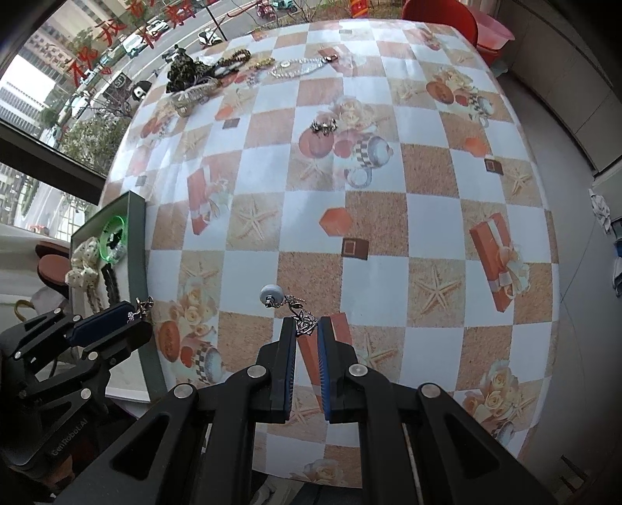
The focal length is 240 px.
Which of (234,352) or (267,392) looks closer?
(267,392)

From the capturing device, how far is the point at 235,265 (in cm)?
24.8

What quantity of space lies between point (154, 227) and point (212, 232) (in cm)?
10.8

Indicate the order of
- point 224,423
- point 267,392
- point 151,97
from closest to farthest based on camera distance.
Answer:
point 224,423 < point 267,392 < point 151,97

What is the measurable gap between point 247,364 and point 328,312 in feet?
0.329

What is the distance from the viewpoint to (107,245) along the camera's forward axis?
0.976ft

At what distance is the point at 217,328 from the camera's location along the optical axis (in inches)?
9.51

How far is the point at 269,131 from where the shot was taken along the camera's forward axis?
26.9 centimetres

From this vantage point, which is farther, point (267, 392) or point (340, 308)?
point (340, 308)

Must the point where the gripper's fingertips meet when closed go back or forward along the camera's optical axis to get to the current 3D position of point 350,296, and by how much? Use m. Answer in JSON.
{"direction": "forward", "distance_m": 0.089}

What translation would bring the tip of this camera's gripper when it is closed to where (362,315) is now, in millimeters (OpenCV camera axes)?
(52, 10, 84)

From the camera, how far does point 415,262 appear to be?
0.210 meters

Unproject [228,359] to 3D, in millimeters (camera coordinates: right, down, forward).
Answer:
(-81, 101, 233)

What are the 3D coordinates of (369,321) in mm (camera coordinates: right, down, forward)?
(60, 52, 211)

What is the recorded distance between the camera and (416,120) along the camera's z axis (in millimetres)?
230

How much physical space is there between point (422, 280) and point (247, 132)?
0.276 metres

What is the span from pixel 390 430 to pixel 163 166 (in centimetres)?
40.1

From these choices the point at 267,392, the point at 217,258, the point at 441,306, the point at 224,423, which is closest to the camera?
the point at 224,423

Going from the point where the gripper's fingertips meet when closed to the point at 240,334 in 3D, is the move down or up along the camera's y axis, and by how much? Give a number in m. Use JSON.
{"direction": "down", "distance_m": 0.035}

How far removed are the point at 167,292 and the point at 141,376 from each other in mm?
137

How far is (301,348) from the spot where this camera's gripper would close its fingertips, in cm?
10.1

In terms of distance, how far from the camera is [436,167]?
217 mm

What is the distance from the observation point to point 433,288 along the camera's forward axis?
7.95 inches

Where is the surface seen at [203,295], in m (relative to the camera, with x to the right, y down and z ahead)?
(-0.114, 0.034, 0.251)

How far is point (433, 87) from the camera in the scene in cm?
23.1

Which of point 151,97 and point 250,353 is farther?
point 151,97

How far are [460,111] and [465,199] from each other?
0.140 m
